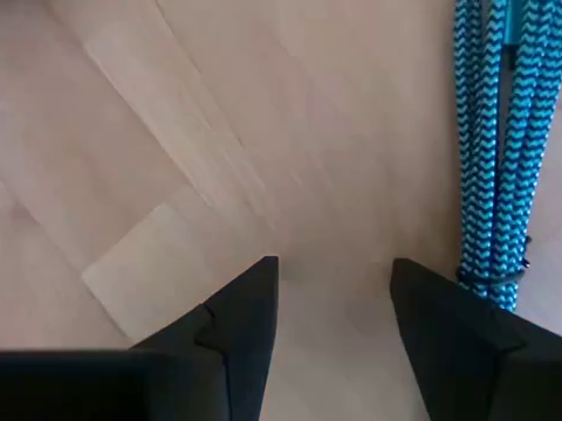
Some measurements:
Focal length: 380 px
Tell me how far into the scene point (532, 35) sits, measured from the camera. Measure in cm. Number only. 9.0
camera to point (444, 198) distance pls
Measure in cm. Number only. 10.5
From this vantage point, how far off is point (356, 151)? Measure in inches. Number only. 4.3
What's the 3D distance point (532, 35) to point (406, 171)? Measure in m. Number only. 0.045
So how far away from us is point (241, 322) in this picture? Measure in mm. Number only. 68
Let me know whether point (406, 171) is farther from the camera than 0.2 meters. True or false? false
